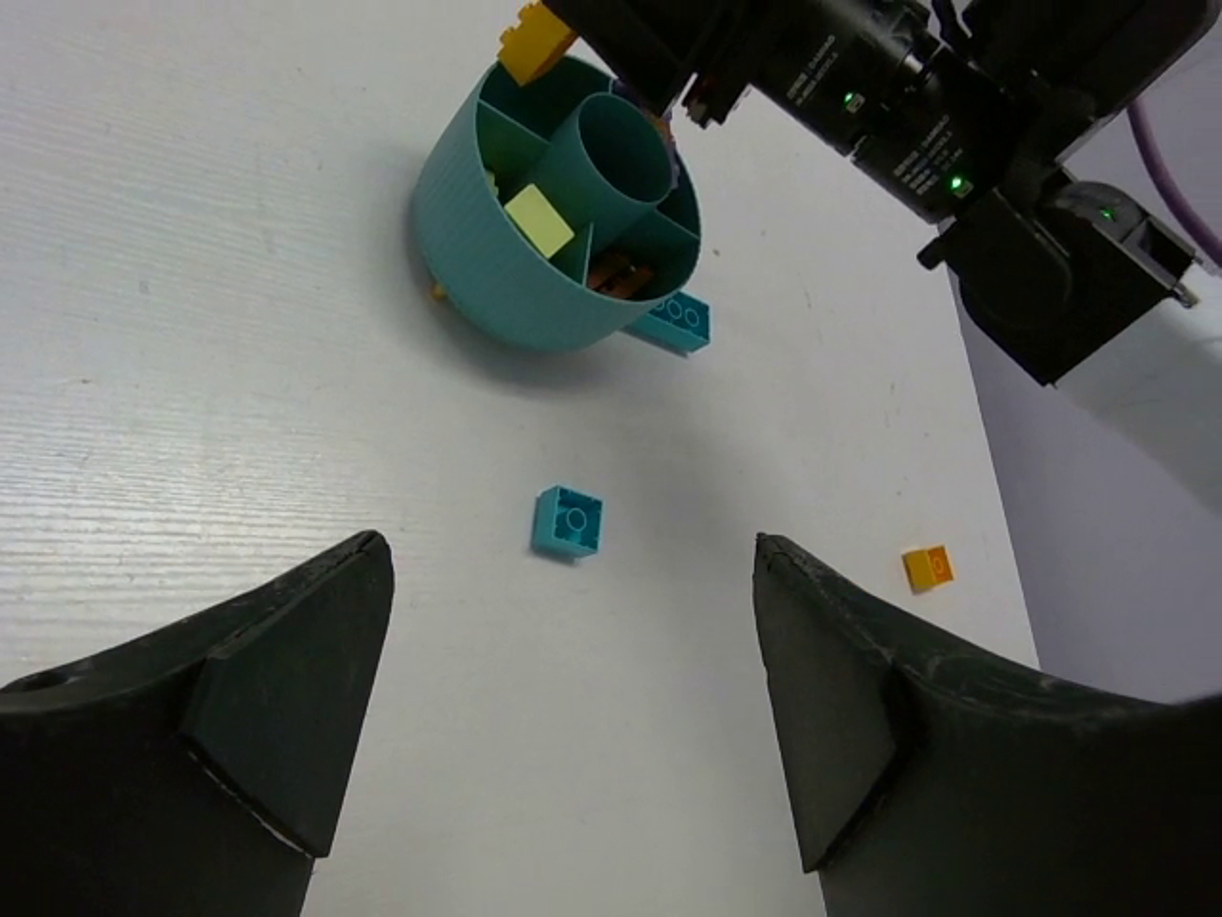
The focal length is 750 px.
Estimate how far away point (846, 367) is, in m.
0.666
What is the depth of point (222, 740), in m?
0.084
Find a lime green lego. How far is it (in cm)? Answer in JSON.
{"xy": [531, 211], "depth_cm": 35.6}
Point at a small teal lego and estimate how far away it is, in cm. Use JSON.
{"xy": [566, 514], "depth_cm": 41.9}
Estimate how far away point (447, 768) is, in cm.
36.2
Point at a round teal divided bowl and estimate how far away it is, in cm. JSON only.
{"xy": [558, 134], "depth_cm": 37.5}
